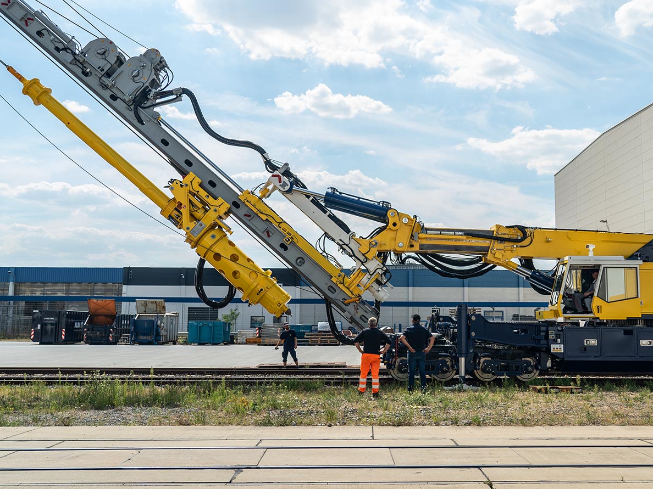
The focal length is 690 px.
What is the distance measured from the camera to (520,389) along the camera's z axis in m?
14.7

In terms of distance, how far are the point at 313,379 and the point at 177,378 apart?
3141 millimetres

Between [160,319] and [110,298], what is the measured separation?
8920 mm

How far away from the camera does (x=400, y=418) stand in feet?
35.3

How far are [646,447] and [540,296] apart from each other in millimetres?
52290

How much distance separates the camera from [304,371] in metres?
18.5

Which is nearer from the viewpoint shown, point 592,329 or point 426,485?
point 426,485

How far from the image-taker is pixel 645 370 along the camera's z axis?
50.2 feet

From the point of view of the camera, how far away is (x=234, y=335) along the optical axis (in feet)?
148

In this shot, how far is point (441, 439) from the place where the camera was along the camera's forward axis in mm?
9140

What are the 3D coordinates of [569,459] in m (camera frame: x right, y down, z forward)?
(2.76, 2.45, 7.67)

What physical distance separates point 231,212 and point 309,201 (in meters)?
1.81

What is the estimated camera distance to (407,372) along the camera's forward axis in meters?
15.2

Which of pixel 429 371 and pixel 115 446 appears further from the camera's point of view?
pixel 429 371

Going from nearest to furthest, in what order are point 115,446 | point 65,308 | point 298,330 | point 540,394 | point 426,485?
1. point 426,485
2. point 115,446
3. point 540,394
4. point 298,330
5. point 65,308

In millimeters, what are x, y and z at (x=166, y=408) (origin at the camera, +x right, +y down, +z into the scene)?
(-2785, 2890, 12594)

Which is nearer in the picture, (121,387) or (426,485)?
(426,485)

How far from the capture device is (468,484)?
262 inches

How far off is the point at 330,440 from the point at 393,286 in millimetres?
45356

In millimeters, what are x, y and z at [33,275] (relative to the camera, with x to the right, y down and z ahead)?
(-24421, 2563, 60609)

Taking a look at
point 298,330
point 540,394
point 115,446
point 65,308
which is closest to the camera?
point 115,446

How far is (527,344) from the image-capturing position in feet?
49.5

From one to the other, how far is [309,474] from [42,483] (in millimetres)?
2543
